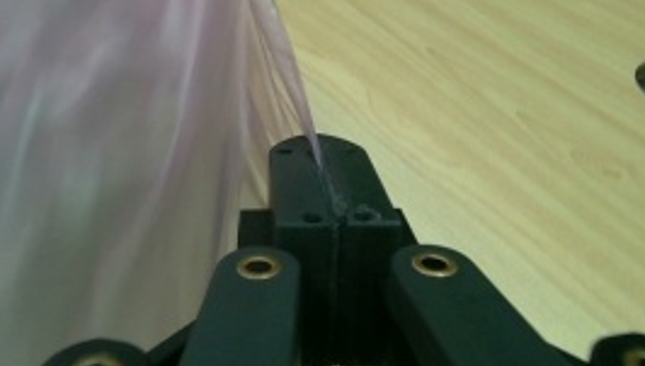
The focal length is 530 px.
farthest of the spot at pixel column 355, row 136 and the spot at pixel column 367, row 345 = the spot at pixel column 355, row 136
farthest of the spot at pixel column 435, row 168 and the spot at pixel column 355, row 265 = the spot at pixel column 435, row 168
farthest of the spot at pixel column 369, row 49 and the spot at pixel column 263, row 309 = the spot at pixel column 369, row 49
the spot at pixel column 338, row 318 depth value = 8.2 cm
